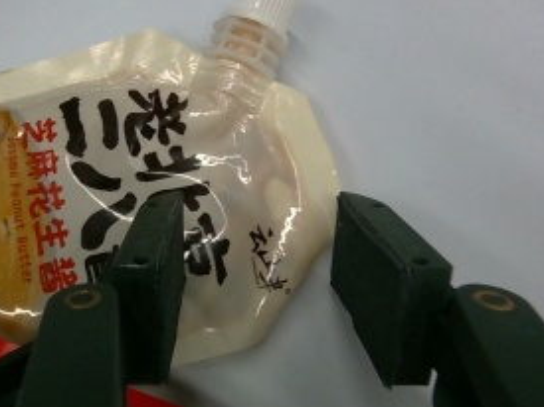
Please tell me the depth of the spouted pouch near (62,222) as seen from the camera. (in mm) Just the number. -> 100
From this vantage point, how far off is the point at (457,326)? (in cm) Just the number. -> 6.6
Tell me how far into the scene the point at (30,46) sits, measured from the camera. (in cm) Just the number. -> 13.2
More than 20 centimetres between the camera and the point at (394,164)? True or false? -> false
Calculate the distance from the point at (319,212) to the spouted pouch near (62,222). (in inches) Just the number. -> 2.5
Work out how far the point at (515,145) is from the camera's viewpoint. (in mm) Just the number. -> 125
